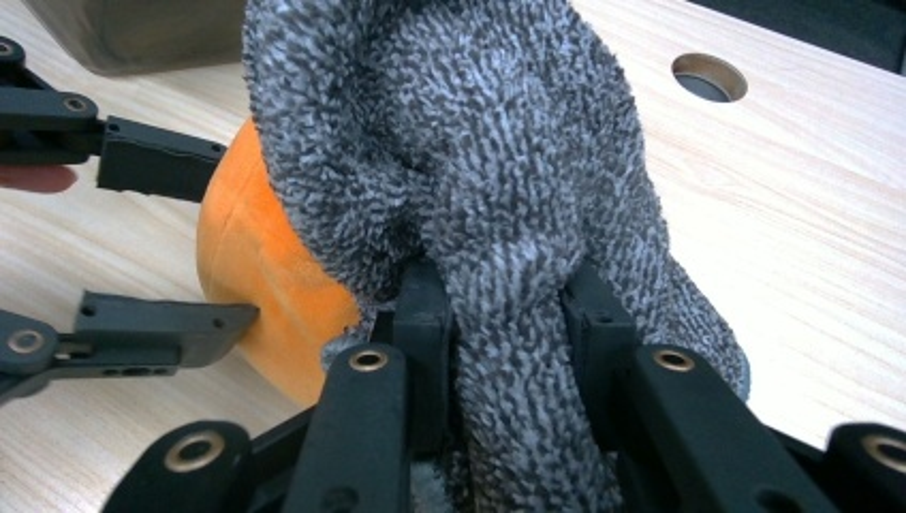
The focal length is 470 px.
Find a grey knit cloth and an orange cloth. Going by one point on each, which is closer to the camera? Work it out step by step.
Grey knit cloth: pixel (445, 110), depth ≈ 7.8 cm
Orange cloth: pixel (259, 270), depth ≈ 11.7 cm
Comparison: 7.8 < 11.7
Closer to the camera: grey knit cloth
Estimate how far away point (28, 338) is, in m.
0.099
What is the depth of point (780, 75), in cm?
31.0
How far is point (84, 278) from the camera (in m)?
0.198
